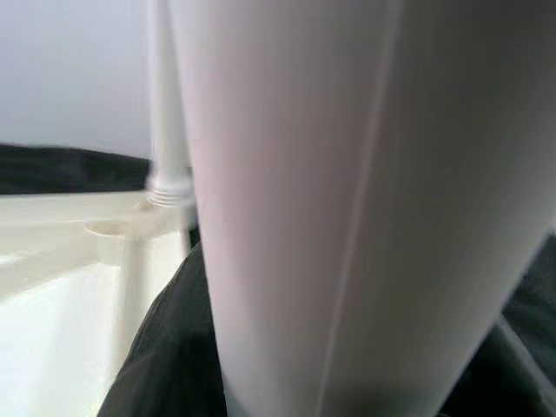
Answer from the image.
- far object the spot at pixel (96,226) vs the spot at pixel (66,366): The spot at pixel (96,226).
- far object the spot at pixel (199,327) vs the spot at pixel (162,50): The spot at pixel (162,50).
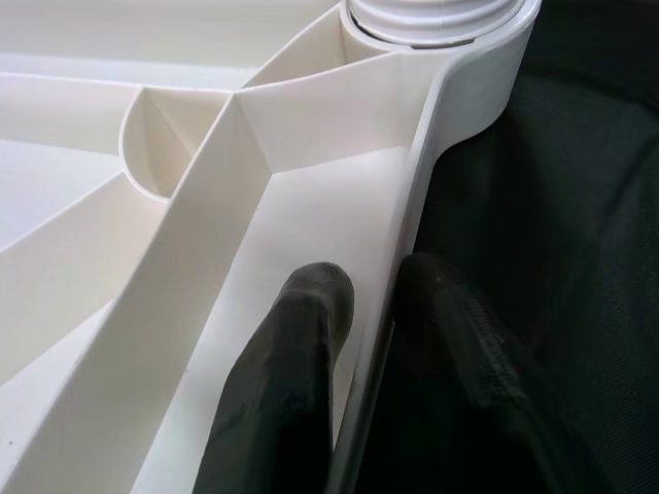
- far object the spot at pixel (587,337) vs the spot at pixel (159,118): The spot at pixel (159,118).
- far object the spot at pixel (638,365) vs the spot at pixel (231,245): The spot at pixel (231,245).
